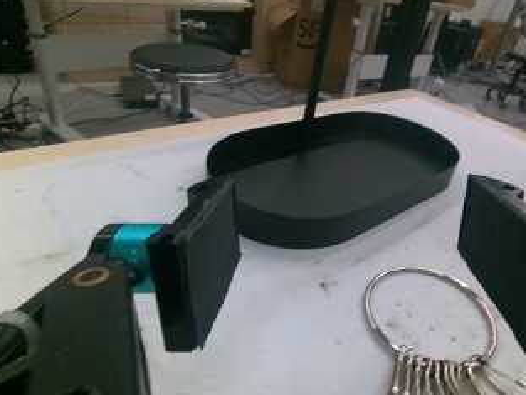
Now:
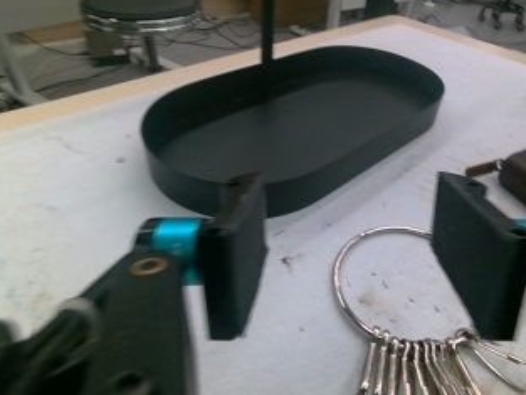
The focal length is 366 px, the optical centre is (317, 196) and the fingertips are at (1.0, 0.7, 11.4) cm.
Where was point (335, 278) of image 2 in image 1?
[366, 303]
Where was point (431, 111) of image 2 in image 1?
[447, 174]
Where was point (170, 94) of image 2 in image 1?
[228, 138]
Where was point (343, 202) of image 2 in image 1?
[371, 243]
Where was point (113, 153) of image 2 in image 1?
[174, 182]
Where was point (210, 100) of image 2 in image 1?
[258, 146]
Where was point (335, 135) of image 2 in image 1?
[362, 186]
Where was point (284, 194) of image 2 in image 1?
[320, 230]
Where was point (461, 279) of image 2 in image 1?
[502, 293]
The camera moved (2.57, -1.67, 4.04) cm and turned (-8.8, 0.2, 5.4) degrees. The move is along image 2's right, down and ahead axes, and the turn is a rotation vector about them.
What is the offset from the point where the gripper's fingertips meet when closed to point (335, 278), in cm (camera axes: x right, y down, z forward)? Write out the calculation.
Match in image 1: (366, 303)
Lens distortion: small
With the camera's turn undone = (366, 303) rotated by (8.8, -0.2, -5.4) degrees = (370, 239)
Disparity in y = 239 - 278 = -39 px
Pixels from centre = 239 - 196 = 43 px
Depth = (focal length * move down - pixels from centre * move ahead) / disparity = (366 * (-1.67) - 43 * 4.04) / (-39) = (-611.22 - 173.72) / (-39) = -784.94 / (-39) = 20.1 cm
Right of the camera = (x - centre x) * depth / focal length = (335 - 317) * 20.1 / 366 = 1.0 cm
Down from the camera = (y - centre y) * depth / focal length = (278 - 196) * 20.1 / 366 = 4.5 cm
From the fingertips = (right, down, depth) - fingertips = (1.0, 4.5, 20.1) - (1.0, 0.7, 11.4) = (0.0, 3.8, 8.7) cm
If I closed now, would that point be between the fingertips? no
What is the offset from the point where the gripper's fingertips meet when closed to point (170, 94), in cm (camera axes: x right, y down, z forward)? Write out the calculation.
Match in image 1: (228, 138)
Lens distortion: small
With the camera's turn undone = (228, 138) rotated by (8.8, -0.2, -5.4) degrees = (215, 88)
Disparity in x = 215 - 170 = 45 px
Pixels from centre = 215 - 317 = -102 px
Depth = (focal length * move right - pixels from centre * move ahead) / disparity = (366 * 2.57 - (-102) * 4.04) / 45 = (940.62 - (-412.08)) / 45 = 1352.7 / 45 = 30.1 cm
Right of the camera = (x - centre x) * depth / focal length = (170 - 317) * 30.1 / 366 = -12.1 cm
Down from the camera = (y - centre y) * depth / focal length = (94 - 196) * 30.1 / 366 = -8.4 cm
From the fingertips = (right, down, depth) - fingertips = (-12.1, -8.4, 30.1) - (1.0, 0.7, 11.4) = (-13.1, -9.1, 18.7) cm
If I closed now, would that point be between the fingertips? no
